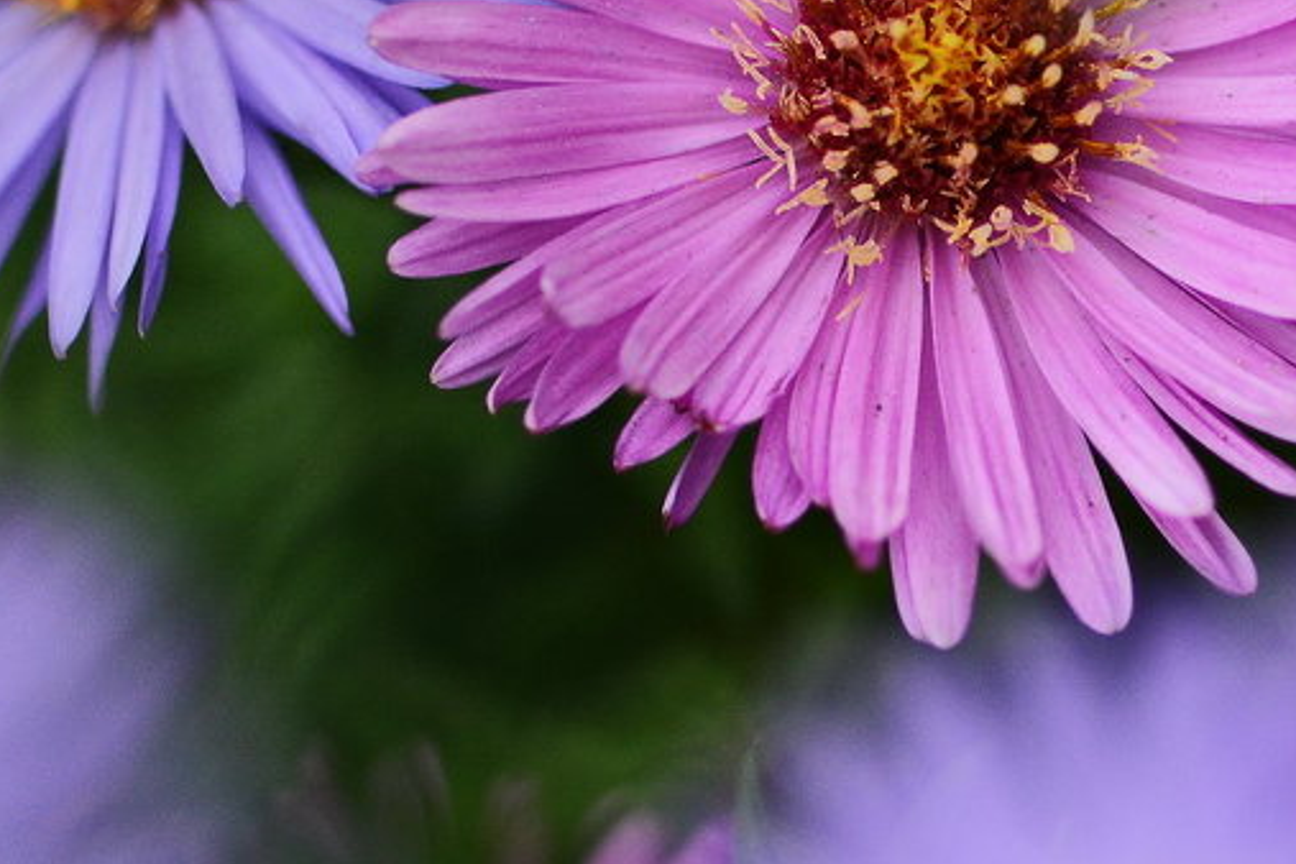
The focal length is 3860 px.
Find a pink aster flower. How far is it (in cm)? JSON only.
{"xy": [936, 54], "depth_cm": 12.2}
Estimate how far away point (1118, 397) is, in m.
0.115
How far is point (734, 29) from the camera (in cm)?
12.2
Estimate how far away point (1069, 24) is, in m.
0.123
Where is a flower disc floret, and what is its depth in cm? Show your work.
Location: (941, 67)
Endpoints: (757, 95), (1154, 52)
Span in the image = sqrt((1154 - 757)^2 + (95 - 52)^2) = 399 px
Real span ≈ 1.3 cm
Depth = focal length * real span / span in the image = 3860 * 1.3 / 399 = 12.6 cm
